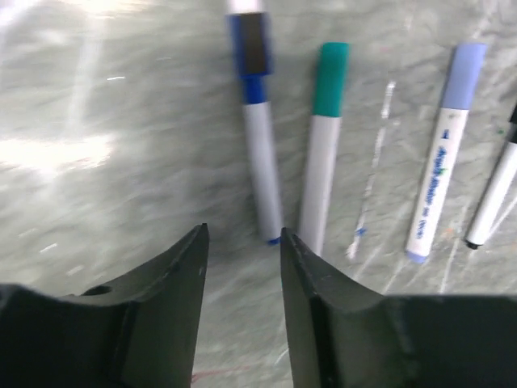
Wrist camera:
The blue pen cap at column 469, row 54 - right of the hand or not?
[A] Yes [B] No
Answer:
[A]
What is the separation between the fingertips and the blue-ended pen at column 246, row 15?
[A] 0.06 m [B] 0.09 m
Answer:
[B]
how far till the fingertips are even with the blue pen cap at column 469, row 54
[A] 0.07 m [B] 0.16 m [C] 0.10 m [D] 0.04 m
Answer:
[A]
